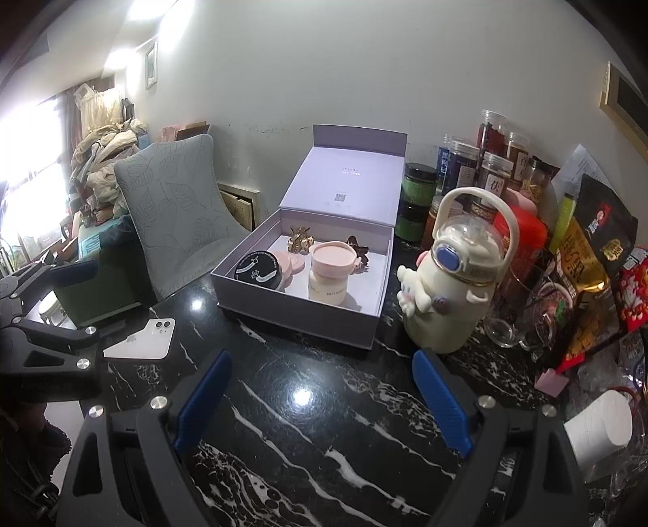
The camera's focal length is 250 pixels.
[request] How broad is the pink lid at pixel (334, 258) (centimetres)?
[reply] 5.6 centimetres.
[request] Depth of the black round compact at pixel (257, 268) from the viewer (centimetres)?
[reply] 33.4 centimetres.
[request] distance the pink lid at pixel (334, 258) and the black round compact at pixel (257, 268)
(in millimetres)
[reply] 106 millimetres.
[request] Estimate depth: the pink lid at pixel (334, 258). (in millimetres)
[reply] 314 millimetres.
